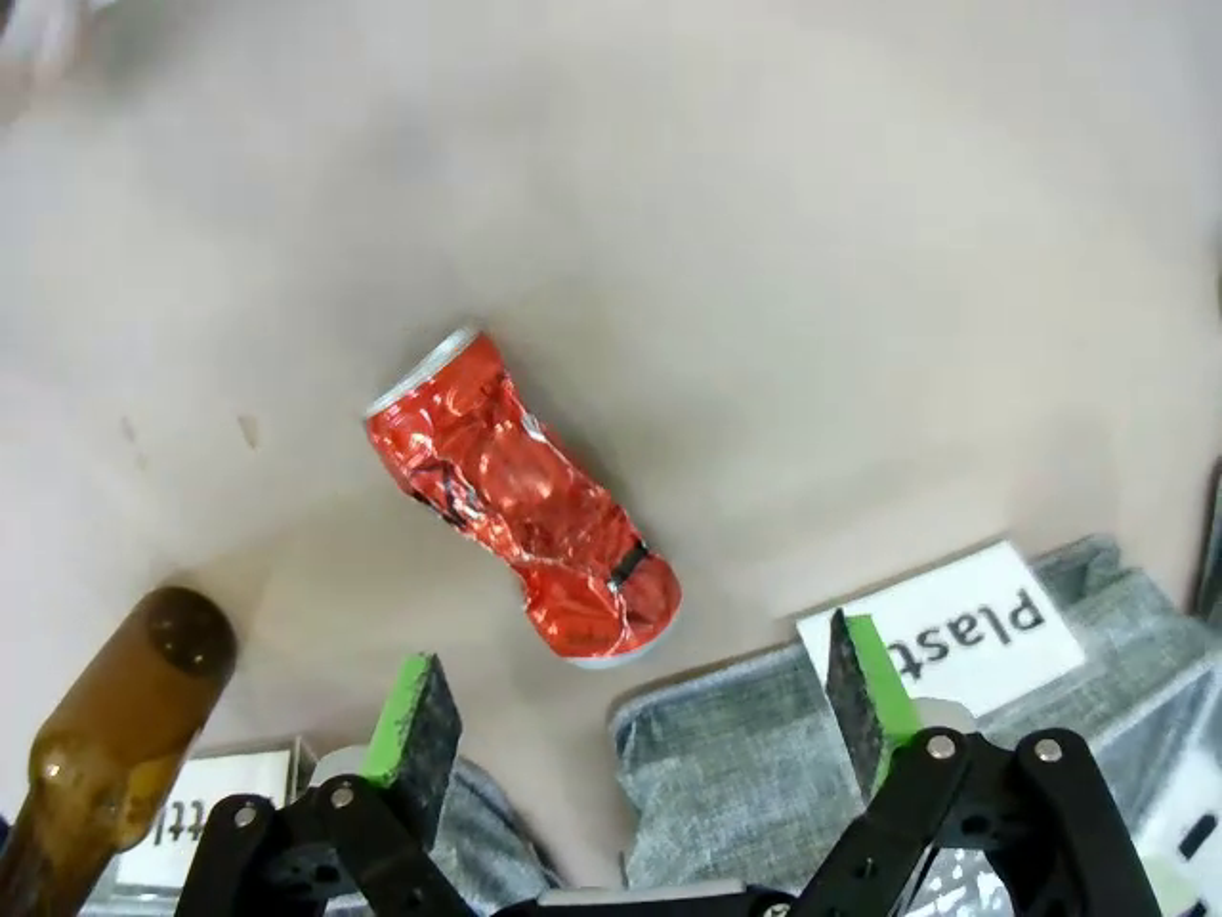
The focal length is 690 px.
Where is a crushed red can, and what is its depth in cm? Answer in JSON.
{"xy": [455, 434], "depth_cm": 20.2}
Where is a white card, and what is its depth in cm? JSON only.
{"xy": [974, 631], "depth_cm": 25.8}
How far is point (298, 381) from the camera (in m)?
0.235
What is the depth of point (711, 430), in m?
0.258
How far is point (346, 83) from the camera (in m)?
0.200
